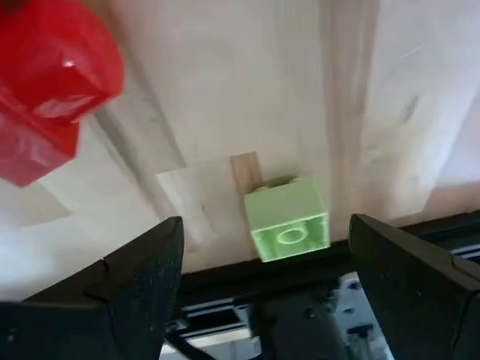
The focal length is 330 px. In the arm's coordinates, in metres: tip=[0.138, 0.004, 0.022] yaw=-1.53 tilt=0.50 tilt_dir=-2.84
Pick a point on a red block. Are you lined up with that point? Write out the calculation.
Red block: at (20, 74)
Going straight down, the gripper lands at: (256, 155)
Offset right in the picture ≈ -0.056 m
Offset up in the picture ≈ 0.058 m
Picture right, in the arm's axes = (cos(yaw), sin(yaw)) = (cos(-1.53), sin(-1.53)) = (0.041, -0.999)
Picture up, in the arm's axes = (-sin(yaw), cos(yaw)) = (0.999, 0.041)
Move = offset right × picture right + offset up × picture up = -0.056 × (0.041, -0.999) + 0.058 × (0.999, 0.041) = (0.056, 0.058) m
New position = tip + move = (0.138, 0.004) + (0.056, 0.058) = (0.194, 0.062) m
Distance to move = √(0.056² + 0.058²) = 0.081 m
Lined up (within 0.02 m)? 0.081 ≥ 0.02, so no
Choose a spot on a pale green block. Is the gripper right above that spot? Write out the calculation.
Pale green block: at (287, 220)
Going straight down, the gripper lands at: (256, 155)
Offset right in the picture ≈ 0.010 m
Offset up in the picture ≈ -0.016 m
Picture right, in the arm's axes = (cos(yaw), sin(yaw)) = (cos(-1.53), sin(-1.53)) = (0.041, -0.999)
Picture up, in the arm's axes = (-sin(yaw), cos(yaw)) = (0.999, 0.041)
Move = offset right × picture right + offset up × picture up = 0.010 × (0.041, -0.999) + (-0.016) × (0.999, 0.041) = (-0.016, -0.011) m
New position = tip + move = (0.138, 0.004) + (-0.016, -0.011) = (0.122, -0.007) m
Distance to move = √((-0.016)² + (-0.011)²) = 0.019 m
Lined up (within 0.02 m)? 0.019 < 0.02, so yes
